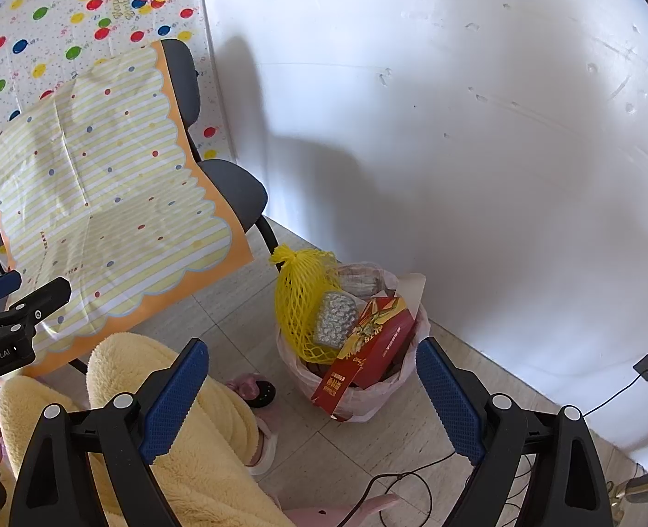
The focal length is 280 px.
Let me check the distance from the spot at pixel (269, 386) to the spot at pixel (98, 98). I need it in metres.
~0.765 metres
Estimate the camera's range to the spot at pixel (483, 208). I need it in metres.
~0.477 metres
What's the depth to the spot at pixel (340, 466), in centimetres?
~52.8 centimetres
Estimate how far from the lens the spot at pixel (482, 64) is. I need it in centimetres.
~31.4 centimetres
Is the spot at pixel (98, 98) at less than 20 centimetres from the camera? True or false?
False
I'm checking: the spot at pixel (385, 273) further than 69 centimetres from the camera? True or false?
False
